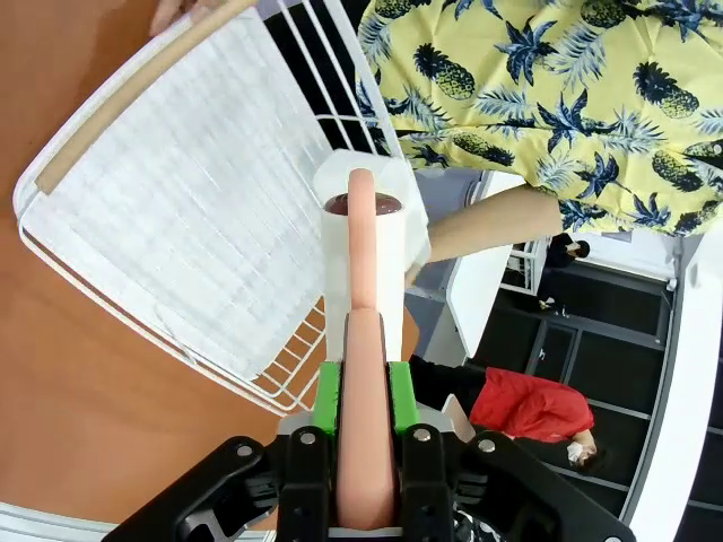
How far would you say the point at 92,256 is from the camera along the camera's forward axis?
0.343 meters

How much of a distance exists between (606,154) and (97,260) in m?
0.633

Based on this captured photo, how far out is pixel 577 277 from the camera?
4973 mm

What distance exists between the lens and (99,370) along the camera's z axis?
36.9cm

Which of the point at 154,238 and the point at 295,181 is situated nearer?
the point at 154,238

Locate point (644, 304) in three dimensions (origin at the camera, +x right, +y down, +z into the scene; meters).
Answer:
(3.576, 0.343, 4.307)

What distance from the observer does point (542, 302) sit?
5.058 m

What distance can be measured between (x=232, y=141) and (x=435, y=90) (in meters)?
0.302

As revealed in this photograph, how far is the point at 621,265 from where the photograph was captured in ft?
15.035

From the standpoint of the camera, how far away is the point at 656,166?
444 millimetres

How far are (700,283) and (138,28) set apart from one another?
17.914 feet

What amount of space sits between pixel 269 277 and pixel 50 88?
1.261 feet

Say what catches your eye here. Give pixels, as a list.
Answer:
- table (68, 282)

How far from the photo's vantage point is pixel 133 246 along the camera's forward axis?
383 mm

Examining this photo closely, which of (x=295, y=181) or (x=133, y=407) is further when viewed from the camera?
(x=295, y=181)

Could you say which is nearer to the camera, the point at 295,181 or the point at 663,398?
the point at 295,181

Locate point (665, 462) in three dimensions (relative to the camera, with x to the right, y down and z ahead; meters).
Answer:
(3.103, 1.886, 3.031)

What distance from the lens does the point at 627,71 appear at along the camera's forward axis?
385 mm
